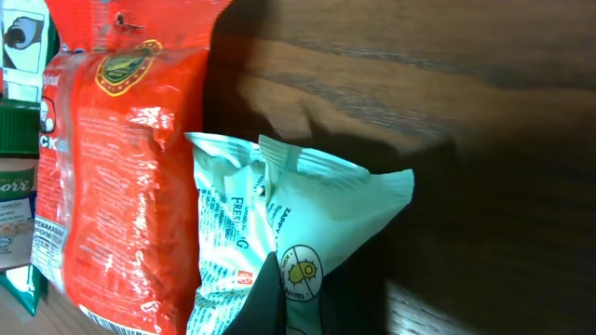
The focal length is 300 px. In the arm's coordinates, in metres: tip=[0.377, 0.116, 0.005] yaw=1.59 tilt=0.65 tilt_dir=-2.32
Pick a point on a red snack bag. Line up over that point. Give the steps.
Red snack bag: at (115, 255)
Going straight down, the gripper lands at: (319, 261)
Gap right in the picture ≈ -0.073 m
Gap up in the picture ≈ 0.000 m
Picture right, in the arm's axes = (cos(yaw), sin(yaw)) = (cos(1.59), sin(1.59)) = (-0.019, 1.000)
Picture up, in the arm's axes = (-sin(yaw), cos(yaw)) = (-1.000, -0.019)
Move = gap right × picture right + gap up × picture up = -0.073 × (-0.019, 1.000) + 0.000 × (-1.000, -0.019) = (0.001, -0.073) m
New position = tip + move = (0.377, 0.116) + (0.001, -0.073) = (0.378, 0.043) m
Length of the move = √(0.001² + (-0.073)²) = 0.073 m
Lined up before moving (within 0.02 m)? 0.073 ≥ 0.02, so no
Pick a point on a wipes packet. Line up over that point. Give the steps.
Wipes packet: at (237, 245)
Going straight down, the gripper lands at: (319, 261)
Gap right in the picture ≈ -0.016 m
Gap up in the picture ≈ 0.010 m
Picture right, in the arm's axes = (cos(yaw), sin(yaw)) = (cos(1.59), sin(1.59)) = (-0.019, 1.000)
Picture up, in the arm's axes = (-sin(yaw), cos(yaw)) = (-1.000, -0.019)
Move = gap right × picture right + gap up × picture up = -0.016 × (-0.019, 1.000) + 0.010 × (-1.000, -0.019) = (-0.010, -0.016) m
New position = tip + move = (0.377, 0.116) + (-0.010, -0.016) = (0.367, 0.100) m
Length of the move = √((-0.010)² + (-0.016)²) = 0.019 m
Lined up before moving (within 0.02 m)? 0.019 < 0.02, so yes
